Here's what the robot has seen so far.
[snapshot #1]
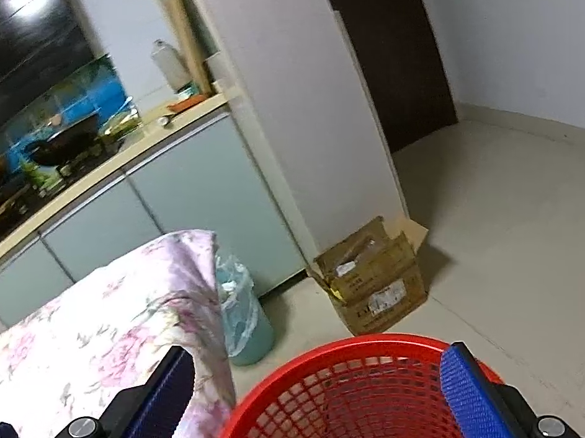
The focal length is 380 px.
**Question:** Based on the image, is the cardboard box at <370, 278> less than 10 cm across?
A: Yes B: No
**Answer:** B

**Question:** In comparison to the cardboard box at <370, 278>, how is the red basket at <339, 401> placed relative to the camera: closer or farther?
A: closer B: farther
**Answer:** A

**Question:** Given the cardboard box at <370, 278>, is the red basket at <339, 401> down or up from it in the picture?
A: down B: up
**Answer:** A

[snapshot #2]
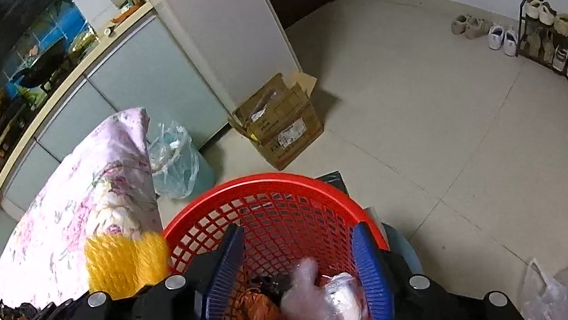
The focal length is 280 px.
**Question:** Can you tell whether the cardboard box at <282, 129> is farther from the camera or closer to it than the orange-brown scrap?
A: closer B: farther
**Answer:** B

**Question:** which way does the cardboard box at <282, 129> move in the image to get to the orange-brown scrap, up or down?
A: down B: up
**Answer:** A

